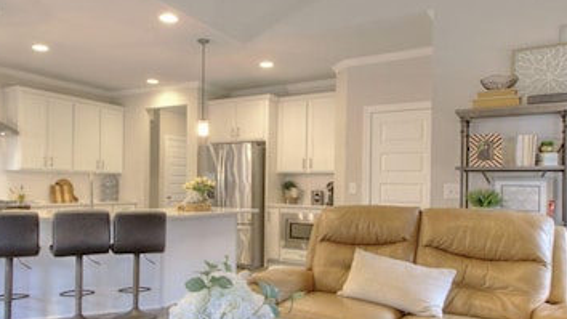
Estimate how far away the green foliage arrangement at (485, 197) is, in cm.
347.0
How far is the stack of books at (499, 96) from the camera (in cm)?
350.0
